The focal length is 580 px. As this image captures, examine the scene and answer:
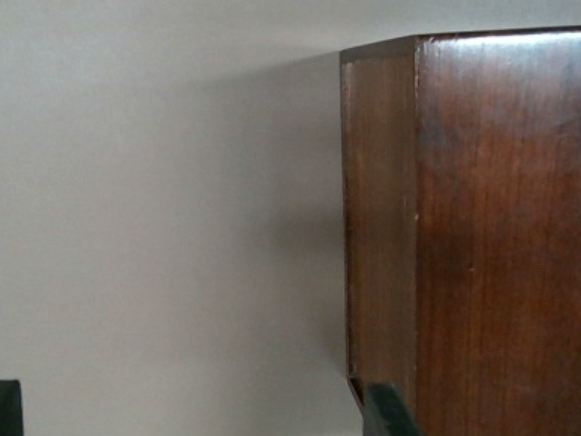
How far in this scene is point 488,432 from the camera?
427mm

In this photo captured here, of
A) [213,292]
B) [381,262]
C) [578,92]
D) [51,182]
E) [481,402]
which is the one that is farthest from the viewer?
[213,292]

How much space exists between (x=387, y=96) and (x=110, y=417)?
44.3cm

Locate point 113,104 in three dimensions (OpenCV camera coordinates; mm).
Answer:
(-171, -110, 541)

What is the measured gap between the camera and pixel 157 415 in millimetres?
621

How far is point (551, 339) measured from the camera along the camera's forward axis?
0.42 metres

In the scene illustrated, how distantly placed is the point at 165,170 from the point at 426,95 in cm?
28.7

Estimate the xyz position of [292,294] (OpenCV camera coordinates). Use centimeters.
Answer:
(0.1, 7.9, 61.0)

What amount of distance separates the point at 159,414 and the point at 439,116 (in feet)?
1.44

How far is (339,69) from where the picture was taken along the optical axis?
56.3cm

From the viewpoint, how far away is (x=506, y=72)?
36.8 centimetres

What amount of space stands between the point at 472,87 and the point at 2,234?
1.483 feet

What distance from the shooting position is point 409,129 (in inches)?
15.02

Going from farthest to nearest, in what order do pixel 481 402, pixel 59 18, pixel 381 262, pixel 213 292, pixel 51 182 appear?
1. pixel 213 292
2. pixel 51 182
3. pixel 59 18
4. pixel 381 262
5. pixel 481 402

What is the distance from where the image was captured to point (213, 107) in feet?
1.82

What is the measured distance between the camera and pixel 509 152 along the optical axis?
1.246 ft

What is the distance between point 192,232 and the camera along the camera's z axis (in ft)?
1.91

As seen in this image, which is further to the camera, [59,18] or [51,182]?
[51,182]

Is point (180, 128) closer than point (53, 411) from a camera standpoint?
Yes

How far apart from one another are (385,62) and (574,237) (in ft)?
0.57

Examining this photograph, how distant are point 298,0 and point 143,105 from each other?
178mm

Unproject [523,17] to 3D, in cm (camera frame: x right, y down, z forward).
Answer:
(22.3, -19.5, 57.6)

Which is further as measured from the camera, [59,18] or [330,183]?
[330,183]
